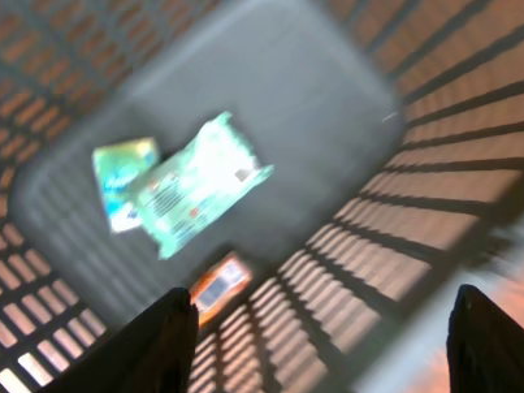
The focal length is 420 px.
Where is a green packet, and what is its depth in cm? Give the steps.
Position in the image: (190, 189)
Edge pixels: (143, 226), (248, 142)
Size in pixels = √((248 - 143)² + (226 - 142)²) = 134 px
True size ≈ 12.1 cm
Depth = focal length · true size / size in pixels = 420 · 12.1 / 134 = 37.9 cm
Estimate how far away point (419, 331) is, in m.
0.182
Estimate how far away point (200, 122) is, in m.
0.419
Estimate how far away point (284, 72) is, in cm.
43.4
